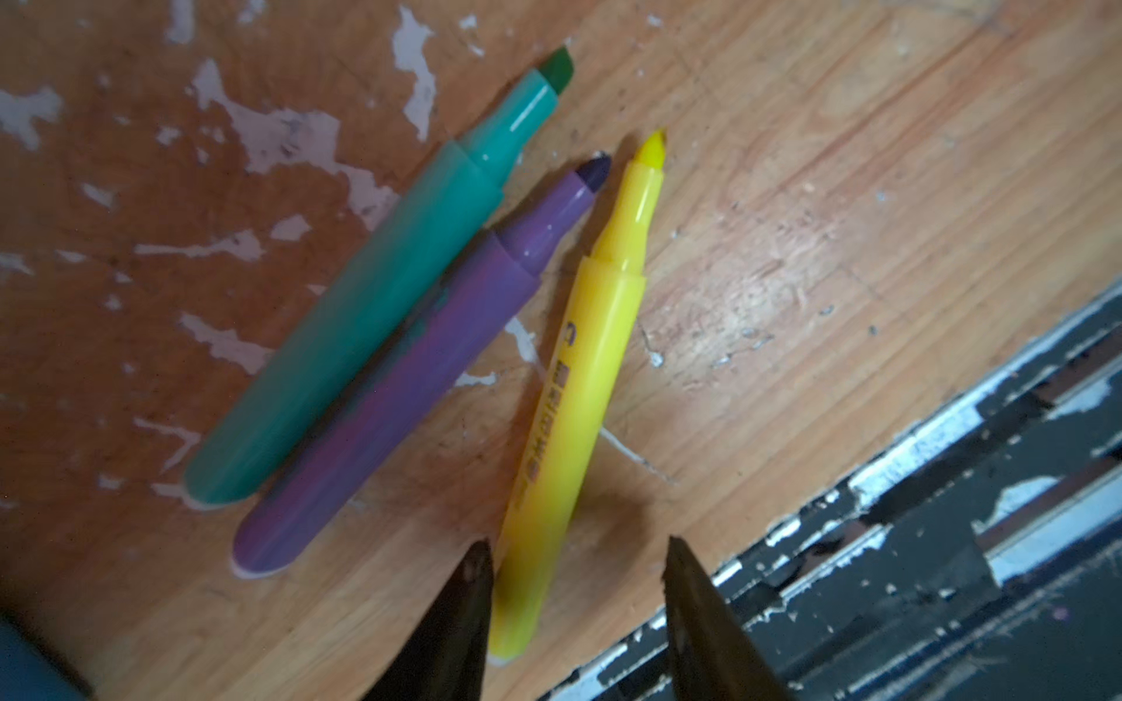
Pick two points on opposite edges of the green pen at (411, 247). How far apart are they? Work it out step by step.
Real span ≈ 12.3 cm
Edges: (202, 507), (568, 55)
Span in the image = √((568 - 202)² + (507 - 55)²) = 582 px
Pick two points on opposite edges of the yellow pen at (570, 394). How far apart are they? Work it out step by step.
Real span ≈ 1.4 cm
Edges: (544, 386), (606, 406)
Span in the image = √((606 - 544)² + (406 - 386)²) = 65 px
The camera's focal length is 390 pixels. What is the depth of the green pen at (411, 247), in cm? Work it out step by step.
Depth = focal length × real span / span in the image = 390 × 12.3 / 582 = 8.2 cm
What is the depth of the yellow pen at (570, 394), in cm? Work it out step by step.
Depth = focal length × real span / span in the image = 390 × 1.4 / 65 = 8.4 cm
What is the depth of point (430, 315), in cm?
8.3
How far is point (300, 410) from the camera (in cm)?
8.7
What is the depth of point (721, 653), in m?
0.063
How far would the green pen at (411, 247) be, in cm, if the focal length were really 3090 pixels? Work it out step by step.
Depth = focal length × real span / span in the image = 3090 × 12.3 / 582 = 65.3 cm
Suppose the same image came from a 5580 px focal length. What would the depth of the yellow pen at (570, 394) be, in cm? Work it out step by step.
Depth = focal length × real span / span in the image = 5580 × 1.4 / 65 = 120.2 cm
